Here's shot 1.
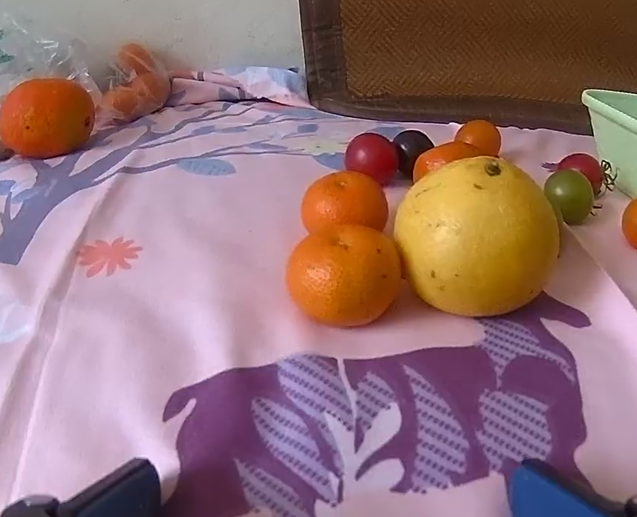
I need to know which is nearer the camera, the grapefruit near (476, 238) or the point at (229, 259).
The grapefruit near (476, 238)

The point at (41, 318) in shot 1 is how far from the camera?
Roughly 0.207 metres

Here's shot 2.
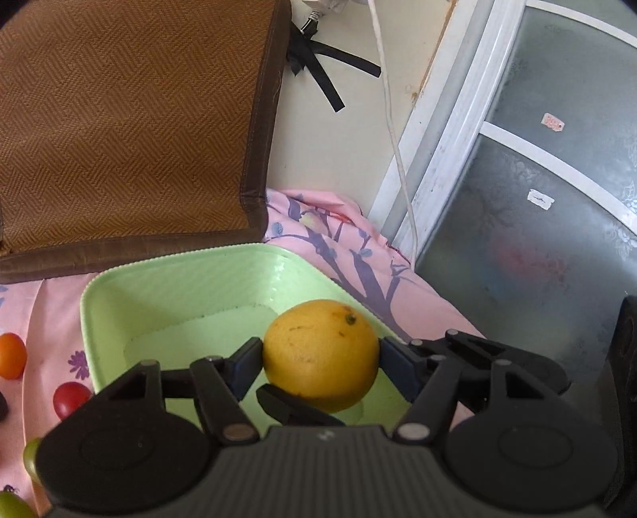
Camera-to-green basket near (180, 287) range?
Roughly 0.195 metres

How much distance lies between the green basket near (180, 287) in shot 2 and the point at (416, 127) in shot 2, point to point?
Roughly 0.454 metres

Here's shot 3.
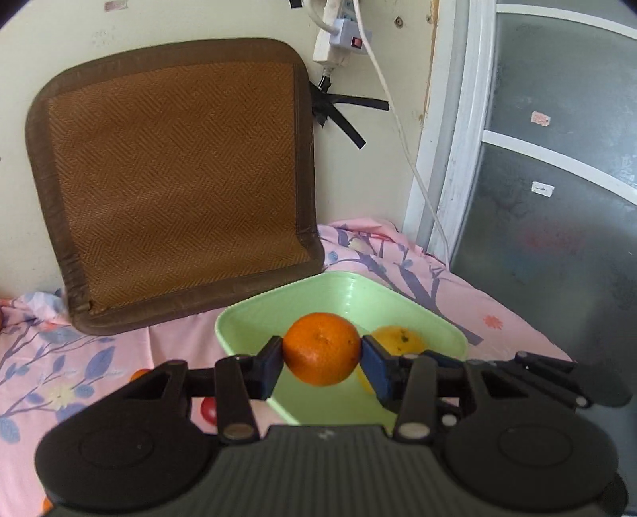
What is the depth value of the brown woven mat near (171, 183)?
Roughly 0.318 metres

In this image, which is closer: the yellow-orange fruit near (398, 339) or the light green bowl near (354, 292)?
The yellow-orange fruit

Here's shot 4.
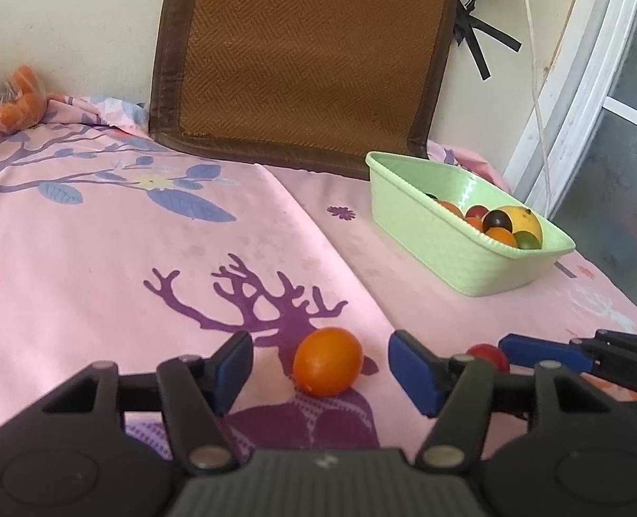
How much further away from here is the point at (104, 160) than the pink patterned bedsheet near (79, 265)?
Roughly 0.117 metres

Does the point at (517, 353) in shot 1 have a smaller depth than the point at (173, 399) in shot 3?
No

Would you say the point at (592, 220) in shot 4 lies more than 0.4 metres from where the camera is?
Yes

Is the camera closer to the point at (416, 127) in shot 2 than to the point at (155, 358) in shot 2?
No

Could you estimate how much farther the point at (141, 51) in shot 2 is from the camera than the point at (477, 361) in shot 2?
Roughly 0.044 metres

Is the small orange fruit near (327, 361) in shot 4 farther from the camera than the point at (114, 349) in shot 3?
No

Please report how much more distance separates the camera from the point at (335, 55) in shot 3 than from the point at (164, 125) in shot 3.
Roughly 0.046 metres

